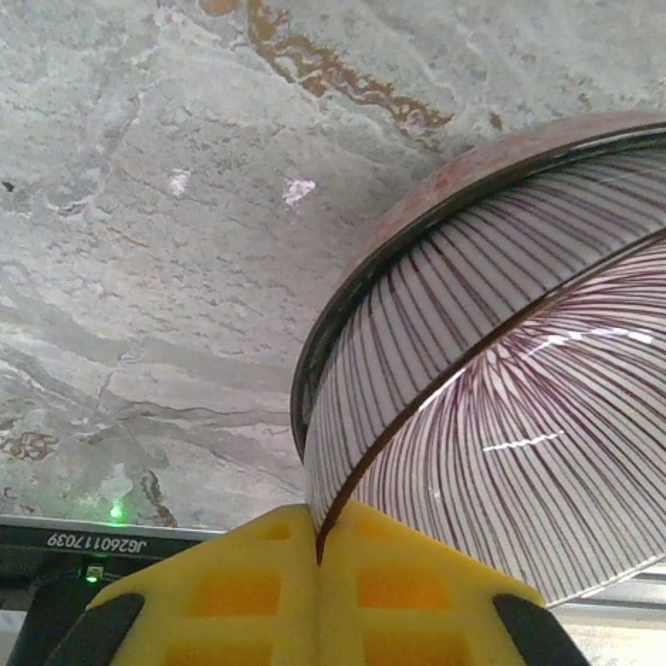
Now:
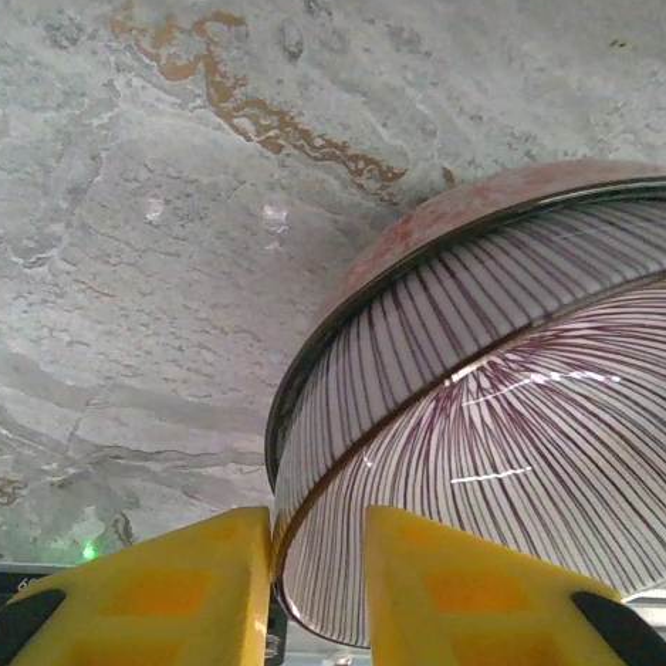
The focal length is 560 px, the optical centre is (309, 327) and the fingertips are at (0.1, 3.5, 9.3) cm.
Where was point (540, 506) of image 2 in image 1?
[579, 469]
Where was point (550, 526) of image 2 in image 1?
[593, 489]
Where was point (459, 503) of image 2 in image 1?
[493, 471]
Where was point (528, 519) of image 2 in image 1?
[569, 483]
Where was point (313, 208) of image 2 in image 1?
[353, 155]
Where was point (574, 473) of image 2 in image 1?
[611, 433]
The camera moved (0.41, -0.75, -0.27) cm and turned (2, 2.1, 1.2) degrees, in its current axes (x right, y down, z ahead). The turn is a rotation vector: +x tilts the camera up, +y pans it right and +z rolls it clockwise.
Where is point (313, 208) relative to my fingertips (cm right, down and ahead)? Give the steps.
In image 1: (353, 155)
Lens distortion: small
Without the rotation = (353, 155) rotated by (-2, -2.1, -1.2) degrees = (329, 176)
Disparity in y = 176 - 208 = -32 px
Pixels from centre = 176 - 327 = -151 px
Depth = (focal length * move down - pixels from centre * move ahead) / disparity = (560 * (-0.75) - (-151) * (-0.27)) / (-32) = (-420 - 40.77) / (-32) = -460.77 / (-32) = 14.4 cm
Right of the camera = (x - centre x) * depth / focal length = (313 - 309) * 14.4 / 560 = 0.1 cm
Down from the camera = (y - centre y) * depth / focal length = (208 - 327) * 14.4 / 560 = -3.1 cm
Offset = (right, down, depth) - fingertips = (0.1, -3.1, 14.4) - (0.1, 3.5, 9.3) = (0.0, -6.6, 5.1) cm
Between the fingers? no
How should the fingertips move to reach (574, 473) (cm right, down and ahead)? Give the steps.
In image 1: (611, 433)
Lens distortion: small
Without the rotation = (611, 433) rotated by (-2, -2.1, -1.2) degrees = (589, 445)
Disparity in y = 445 - 473 = -28 px
Pixels from centre = 445 - 327 = 118 px
Depth = (focal length * move down - pixels from centre * move ahead) / disparity = (560 * (-0.75) - 118 * (-0.27)) / (-28) = (-420 - (-31.86)) / (-28) = -388.14 / (-28) = 13.9 cm
Right of the camera = (x - centre x) * depth / focal length = (574 - 309) * 13.9 / 560 = 6.6 cm
Down from the camera = (y - centre y) * depth / focal length = (473 - 327) * 13.9 / 560 = 3.6 cm
Offset = (right, down, depth) - fingertips = (6.6, 3.6, 13.9) - (0.1, 3.5, 9.3) = (6.5, 0.1, 4.6) cm
Between the fingers? no
